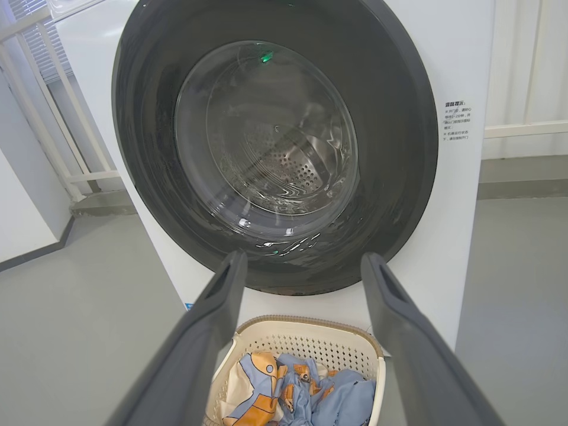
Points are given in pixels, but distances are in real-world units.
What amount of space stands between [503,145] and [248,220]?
1.163m

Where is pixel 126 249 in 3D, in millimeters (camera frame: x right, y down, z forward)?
(-678, 157, 1254)

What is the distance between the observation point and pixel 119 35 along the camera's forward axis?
1.327 feet

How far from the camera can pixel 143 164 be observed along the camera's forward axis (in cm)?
47.7

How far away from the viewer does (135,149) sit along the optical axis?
465mm

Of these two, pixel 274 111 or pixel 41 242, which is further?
pixel 41 242

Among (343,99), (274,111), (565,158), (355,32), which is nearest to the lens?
(355,32)

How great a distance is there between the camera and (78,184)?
1.620m

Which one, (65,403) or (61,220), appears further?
(61,220)

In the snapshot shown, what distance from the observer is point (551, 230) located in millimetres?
844

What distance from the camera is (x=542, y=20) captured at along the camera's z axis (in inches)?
33.05

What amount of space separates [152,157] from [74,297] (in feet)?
2.713

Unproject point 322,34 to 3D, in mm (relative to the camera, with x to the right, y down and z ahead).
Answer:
(42, -196, 313)

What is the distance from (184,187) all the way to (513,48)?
3.749 ft

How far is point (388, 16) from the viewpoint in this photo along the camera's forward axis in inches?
10.51

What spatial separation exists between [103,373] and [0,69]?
152.0 cm

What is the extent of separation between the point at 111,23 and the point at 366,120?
1.239 ft

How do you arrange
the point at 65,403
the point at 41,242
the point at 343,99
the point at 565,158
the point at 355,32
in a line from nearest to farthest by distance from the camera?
the point at 355,32 → the point at 343,99 → the point at 65,403 → the point at 565,158 → the point at 41,242

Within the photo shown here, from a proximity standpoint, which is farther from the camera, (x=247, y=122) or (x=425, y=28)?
(x=247, y=122)

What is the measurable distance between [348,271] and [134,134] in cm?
39.3

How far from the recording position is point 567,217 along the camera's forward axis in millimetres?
877

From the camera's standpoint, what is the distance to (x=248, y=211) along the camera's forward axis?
525 millimetres

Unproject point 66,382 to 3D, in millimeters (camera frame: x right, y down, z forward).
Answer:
(-518, 404, 682)
